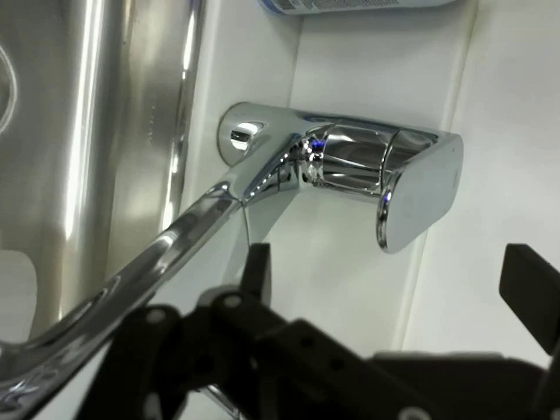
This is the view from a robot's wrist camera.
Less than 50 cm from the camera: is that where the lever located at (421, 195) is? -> yes
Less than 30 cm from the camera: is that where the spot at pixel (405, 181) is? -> yes
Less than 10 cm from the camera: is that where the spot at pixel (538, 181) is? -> no
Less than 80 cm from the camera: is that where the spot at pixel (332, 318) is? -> yes
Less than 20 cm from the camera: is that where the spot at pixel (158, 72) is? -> no
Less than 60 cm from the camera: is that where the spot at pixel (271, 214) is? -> yes
